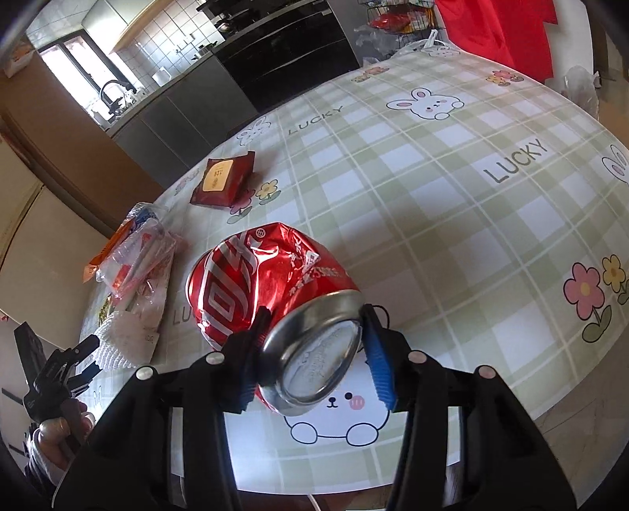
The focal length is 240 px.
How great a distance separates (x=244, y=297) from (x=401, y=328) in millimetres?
94

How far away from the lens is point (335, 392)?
5.29 inches

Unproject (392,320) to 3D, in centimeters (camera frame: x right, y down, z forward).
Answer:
(4.9, 4.1, 14.3)

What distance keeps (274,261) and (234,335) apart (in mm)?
42

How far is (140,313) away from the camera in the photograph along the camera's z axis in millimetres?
270

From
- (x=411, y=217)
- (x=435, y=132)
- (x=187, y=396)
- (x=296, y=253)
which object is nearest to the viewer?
(x=187, y=396)

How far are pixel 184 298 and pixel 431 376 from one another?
0.26 metres

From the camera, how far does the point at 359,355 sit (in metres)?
0.14

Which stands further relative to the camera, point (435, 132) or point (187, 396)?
point (435, 132)

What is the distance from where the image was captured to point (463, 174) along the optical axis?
169mm

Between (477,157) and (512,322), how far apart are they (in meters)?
0.15

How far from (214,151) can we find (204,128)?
143.1 centimetres

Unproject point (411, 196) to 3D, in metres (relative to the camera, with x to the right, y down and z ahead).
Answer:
(0.079, -0.048, 0.183)

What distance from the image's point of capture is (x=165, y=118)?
114.3cm

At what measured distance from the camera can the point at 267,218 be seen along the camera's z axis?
250 millimetres

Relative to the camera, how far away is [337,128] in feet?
0.95

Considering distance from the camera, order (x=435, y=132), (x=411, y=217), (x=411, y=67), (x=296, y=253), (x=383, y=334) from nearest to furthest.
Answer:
1. (x=383, y=334)
2. (x=296, y=253)
3. (x=411, y=217)
4. (x=435, y=132)
5. (x=411, y=67)

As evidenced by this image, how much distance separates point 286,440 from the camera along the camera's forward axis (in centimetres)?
12.8

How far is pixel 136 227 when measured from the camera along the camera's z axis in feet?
0.95

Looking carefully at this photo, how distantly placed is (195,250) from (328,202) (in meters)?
0.18

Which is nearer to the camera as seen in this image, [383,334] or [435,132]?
[383,334]

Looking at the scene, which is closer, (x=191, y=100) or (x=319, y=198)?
(x=319, y=198)

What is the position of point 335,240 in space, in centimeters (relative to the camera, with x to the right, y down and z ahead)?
(1.7, -1.2, 19.6)
